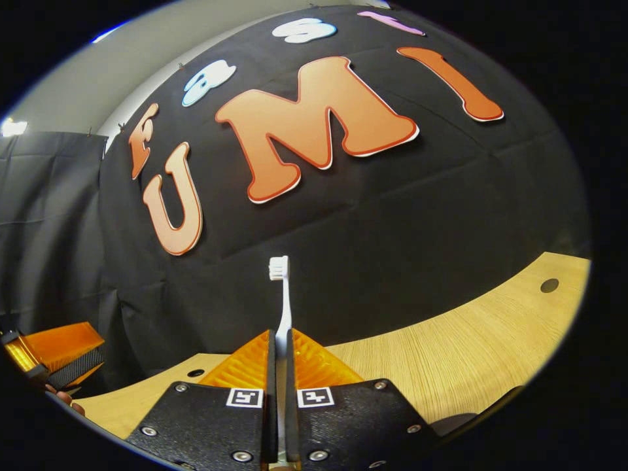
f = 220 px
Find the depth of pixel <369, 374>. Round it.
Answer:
0.25 m
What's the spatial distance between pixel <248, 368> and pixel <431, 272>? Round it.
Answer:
0.34 m
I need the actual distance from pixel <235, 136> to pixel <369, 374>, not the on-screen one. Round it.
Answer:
0.57 m
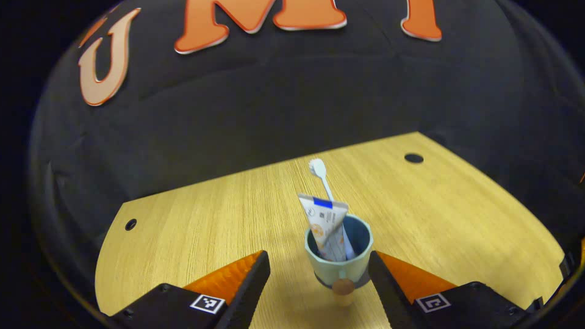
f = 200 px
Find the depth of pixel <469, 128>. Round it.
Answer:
0.52 m
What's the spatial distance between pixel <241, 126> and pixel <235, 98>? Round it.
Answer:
0.08 m
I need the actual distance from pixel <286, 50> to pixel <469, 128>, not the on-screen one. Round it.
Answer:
0.73 m
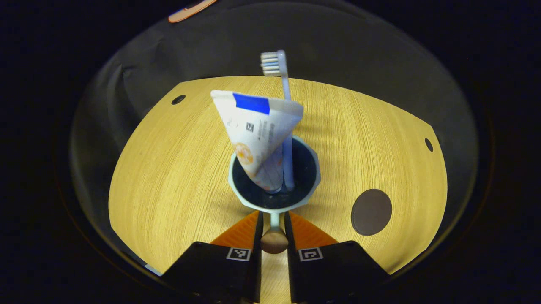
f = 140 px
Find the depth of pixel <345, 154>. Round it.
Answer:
0.23 m
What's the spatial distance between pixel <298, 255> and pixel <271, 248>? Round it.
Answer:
0.04 m
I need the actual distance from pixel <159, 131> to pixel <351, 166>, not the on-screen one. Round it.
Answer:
0.50 m
